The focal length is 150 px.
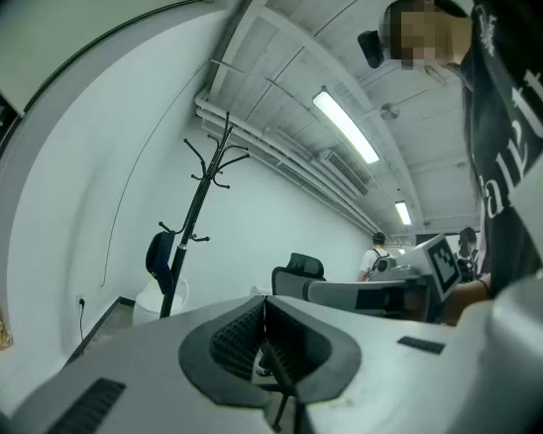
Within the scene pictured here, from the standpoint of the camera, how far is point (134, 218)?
1.237 metres

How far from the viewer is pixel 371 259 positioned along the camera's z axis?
1.975m

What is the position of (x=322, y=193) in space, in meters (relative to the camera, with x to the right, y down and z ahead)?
(1.095, -0.500, 3.121)

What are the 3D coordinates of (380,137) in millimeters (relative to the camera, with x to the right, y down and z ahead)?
(1527, -1106, 1698)

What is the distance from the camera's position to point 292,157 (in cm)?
216.2

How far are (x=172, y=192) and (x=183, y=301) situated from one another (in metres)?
1.300

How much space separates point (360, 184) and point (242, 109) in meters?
2.420

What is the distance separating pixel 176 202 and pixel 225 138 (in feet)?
4.243

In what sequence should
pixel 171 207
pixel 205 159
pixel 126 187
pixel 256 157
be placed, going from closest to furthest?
pixel 126 187, pixel 171 207, pixel 205 159, pixel 256 157

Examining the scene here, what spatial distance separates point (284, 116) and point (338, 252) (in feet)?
9.832

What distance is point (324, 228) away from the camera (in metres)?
3.120

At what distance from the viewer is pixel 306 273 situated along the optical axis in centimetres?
124.0

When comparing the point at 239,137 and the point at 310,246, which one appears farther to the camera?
the point at 310,246

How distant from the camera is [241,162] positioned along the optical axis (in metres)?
2.224

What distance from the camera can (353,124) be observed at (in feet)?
4.697

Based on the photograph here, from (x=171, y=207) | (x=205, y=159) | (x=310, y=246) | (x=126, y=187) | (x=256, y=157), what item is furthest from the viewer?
(x=310, y=246)

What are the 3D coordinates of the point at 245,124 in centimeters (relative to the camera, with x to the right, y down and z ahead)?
(-32.9, -121.2, 175.3)

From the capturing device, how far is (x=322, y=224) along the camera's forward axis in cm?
308.9

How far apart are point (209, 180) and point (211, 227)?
1.268 meters

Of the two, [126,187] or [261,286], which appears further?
[261,286]

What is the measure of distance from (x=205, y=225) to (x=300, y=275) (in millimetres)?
1351

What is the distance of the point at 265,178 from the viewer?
7.967 ft

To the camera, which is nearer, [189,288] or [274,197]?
[189,288]
